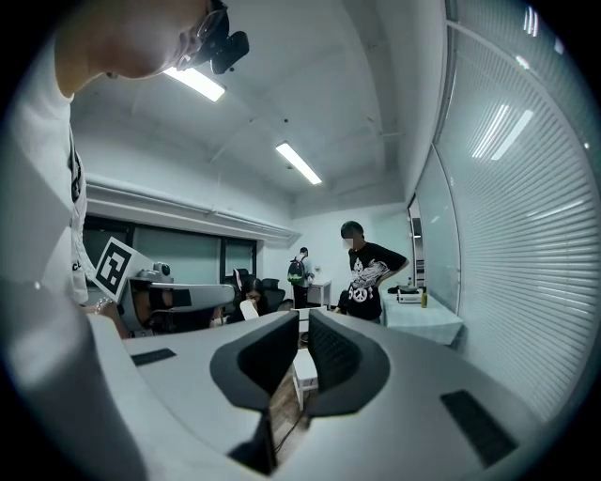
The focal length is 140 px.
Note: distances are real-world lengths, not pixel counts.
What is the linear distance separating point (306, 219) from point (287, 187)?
1.030m

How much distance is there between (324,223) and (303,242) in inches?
30.02

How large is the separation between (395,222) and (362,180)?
4.249 ft

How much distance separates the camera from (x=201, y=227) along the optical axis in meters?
2.011

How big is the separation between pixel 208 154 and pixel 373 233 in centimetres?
362.0

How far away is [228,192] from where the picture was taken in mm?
2370

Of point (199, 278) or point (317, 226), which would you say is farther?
point (317, 226)

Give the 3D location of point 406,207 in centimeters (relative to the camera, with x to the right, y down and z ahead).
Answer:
(210.2, -77.0, 269.5)

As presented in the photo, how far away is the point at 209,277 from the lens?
228.8cm

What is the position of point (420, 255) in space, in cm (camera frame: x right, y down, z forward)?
(221.9, 25.3, 241.8)

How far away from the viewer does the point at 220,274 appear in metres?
2.442

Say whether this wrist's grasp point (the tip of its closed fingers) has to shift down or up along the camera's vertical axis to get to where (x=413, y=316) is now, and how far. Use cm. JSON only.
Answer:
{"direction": "down", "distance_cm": 56.0}

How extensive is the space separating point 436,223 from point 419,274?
1.649 m

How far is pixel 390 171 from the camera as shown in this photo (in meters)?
2.919

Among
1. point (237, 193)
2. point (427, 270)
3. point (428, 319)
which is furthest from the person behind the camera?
point (237, 193)

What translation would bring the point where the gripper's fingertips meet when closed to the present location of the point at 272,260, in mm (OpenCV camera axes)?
(-915, 408, 3370)

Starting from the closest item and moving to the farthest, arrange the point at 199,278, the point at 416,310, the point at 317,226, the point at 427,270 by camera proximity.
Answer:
the point at 416,310 < the point at 427,270 < the point at 199,278 < the point at 317,226

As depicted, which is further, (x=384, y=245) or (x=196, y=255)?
(x=384, y=245)

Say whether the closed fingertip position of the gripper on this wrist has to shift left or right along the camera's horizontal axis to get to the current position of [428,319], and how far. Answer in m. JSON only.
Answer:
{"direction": "right", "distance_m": 0.934}

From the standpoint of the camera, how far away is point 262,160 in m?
2.539

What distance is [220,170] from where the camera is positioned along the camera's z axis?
2185 millimetres

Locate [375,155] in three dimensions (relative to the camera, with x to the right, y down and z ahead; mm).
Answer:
(1351, -1795, 2502)

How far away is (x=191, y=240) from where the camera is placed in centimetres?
205.7

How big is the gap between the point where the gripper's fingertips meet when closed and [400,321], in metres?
1.206

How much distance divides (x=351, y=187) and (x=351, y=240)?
2617mm

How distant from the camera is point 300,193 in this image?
4041 millimetres

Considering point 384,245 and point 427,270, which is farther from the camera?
point 384,245
